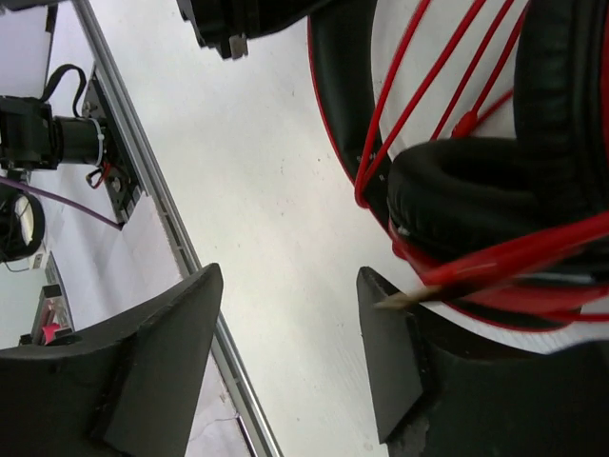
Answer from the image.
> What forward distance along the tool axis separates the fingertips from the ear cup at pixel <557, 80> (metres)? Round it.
0.01
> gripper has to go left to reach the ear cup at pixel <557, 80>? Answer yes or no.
no
